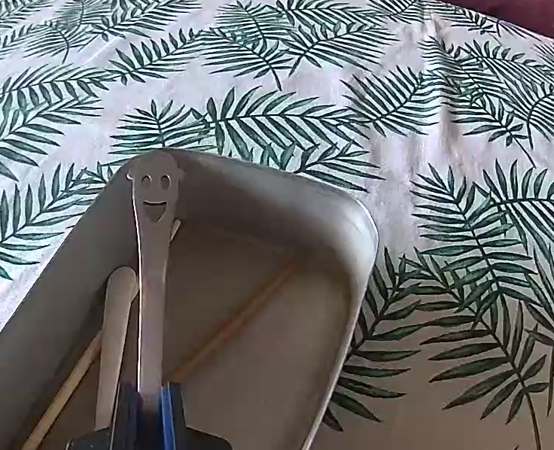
I need the actual distance from the point at (541, 366) to the point at (264, 403), not the on-screen one. (Unit: cm) Answer in JSON.
Answer:
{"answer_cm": 15.3}
I need the actual distance from the point at (293, 359) to the point at (271, 289), not the on-screen one. (Unit: cm) Answer in JSON.
Answer:
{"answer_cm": 3.8}
I need the actual distance from the point at (138, 135) to the point at (415, 138), not the on-screen one. (Unit: cm) Answer in JSON.
Answer:
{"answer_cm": 19.5}
Camera-wise, the point at (264, 403) or the point at (415, 138), which is closer? Answer in JSON.
Answer:
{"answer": "point at (264, 403)"}
Give the depth of the point at (271, 289) relative to the camera. (Unit: cm) Answer in JSON.
Answer:
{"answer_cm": 22.9}
Quick one: the point at (138, 135) nearer the lens than the point at (293, 359)? Answer in JSON.
Answer:
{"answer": false}
So how far away from us is the point at (541, 366) in this picture, in cm? Answer in JSON.
Answer:
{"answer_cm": 21.3}
how far away is the point at (310, 230) from the camera in this shot
(Unit: cm) Answer in JSON.
Answer:
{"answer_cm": 22.2}
